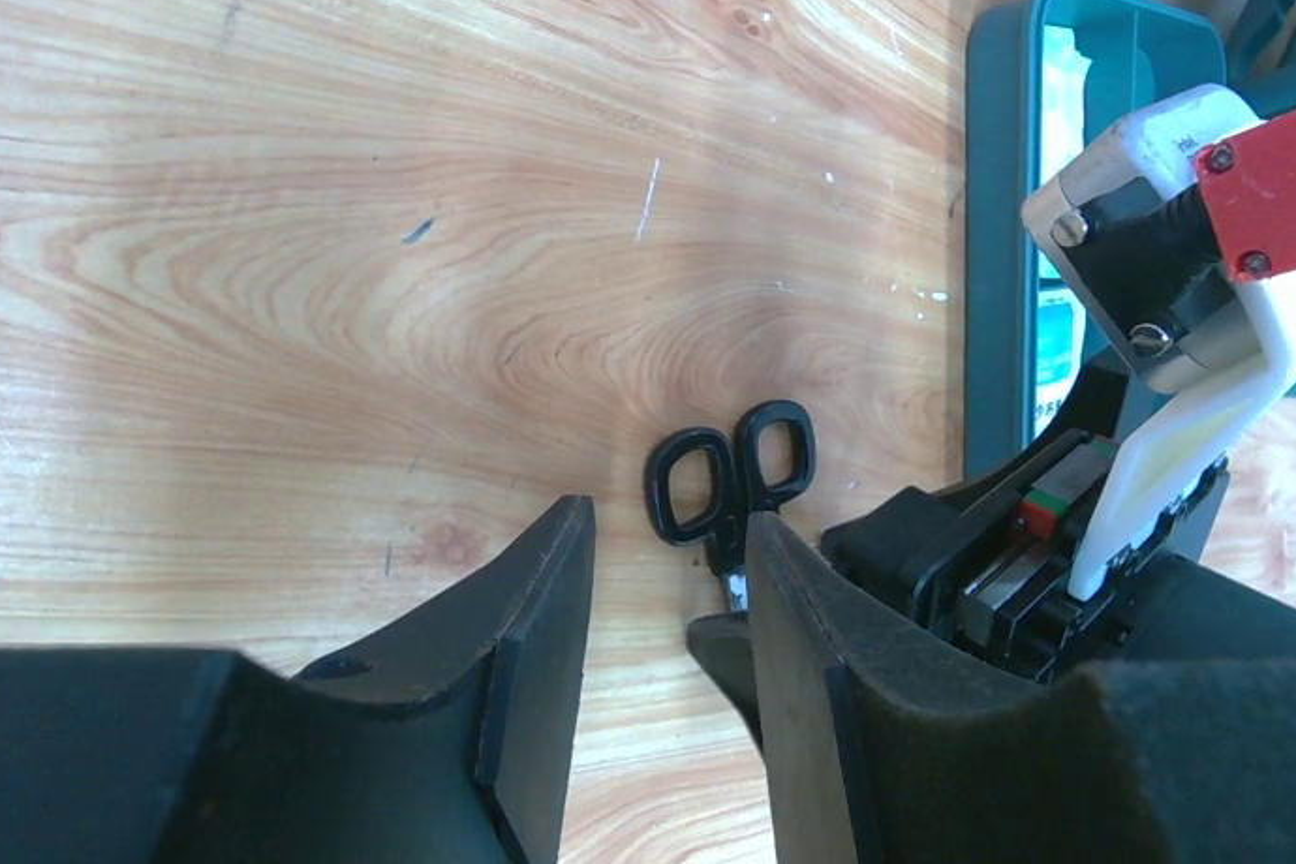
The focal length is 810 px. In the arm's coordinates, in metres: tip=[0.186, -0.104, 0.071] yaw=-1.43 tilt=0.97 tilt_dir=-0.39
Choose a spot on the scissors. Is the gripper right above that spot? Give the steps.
Scissors: at (712, 521)
Where the gripper would land: (510, 474)
Gap right in the picture ~ 0.063 m
Gap up in the picture ~ -0.018 m
Picture right, in the arm's axes = (cos(yaw), sin(yaw)) = (cos(-1.43), sin(-1.43)) = (0.140, -0.990)
Picture up, in the arm's axes = (-sin(yaw), cos(yaw)) = (0.990, 0.140)
Move = gap right * picture right + gap up * picture up = 0.063 * (0.140, -0.990) + (-0.018) * (0.990, 0.140) = (-0.009, -0.065) m
New position = tip + move = (0.186, -0.104) + (-0.009, -0.065) = (0.177, -0.169) m
Distance to move = sqrt((-0.009)**2 + (-0.065)**2) = 0.066 m
Lined up (within 0.02 m)? 0.066 >= 0.02, so no
